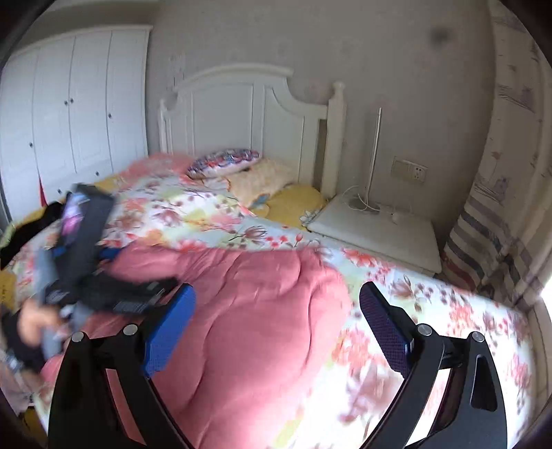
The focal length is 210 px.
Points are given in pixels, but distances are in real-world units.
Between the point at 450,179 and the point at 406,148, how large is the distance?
0.274 meters

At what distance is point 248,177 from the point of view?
956 mm

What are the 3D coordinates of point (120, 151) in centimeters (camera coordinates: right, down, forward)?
(-159.4, -77.3, 160.2)

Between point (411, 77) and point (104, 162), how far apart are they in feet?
8.148

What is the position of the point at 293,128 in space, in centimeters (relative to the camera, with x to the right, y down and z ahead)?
(8.5, -52.2, 102.9)

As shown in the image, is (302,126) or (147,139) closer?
(302,126)

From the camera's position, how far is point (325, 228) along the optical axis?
2.595ft

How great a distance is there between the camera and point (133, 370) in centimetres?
4.4

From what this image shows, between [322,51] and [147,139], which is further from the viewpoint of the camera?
[147,139]

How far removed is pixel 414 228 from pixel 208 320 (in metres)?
0.935

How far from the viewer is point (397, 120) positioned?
77.8 centimetres

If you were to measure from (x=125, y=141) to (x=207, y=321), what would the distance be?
2.279 metres

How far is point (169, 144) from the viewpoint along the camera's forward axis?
1.542m

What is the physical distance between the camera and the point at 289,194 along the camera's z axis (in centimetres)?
103.1

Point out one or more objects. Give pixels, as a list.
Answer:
- wardrobe (76, 104)

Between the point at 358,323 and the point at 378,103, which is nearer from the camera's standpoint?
the point at 358,323

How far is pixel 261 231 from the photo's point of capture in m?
0.472

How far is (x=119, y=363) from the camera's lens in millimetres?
45
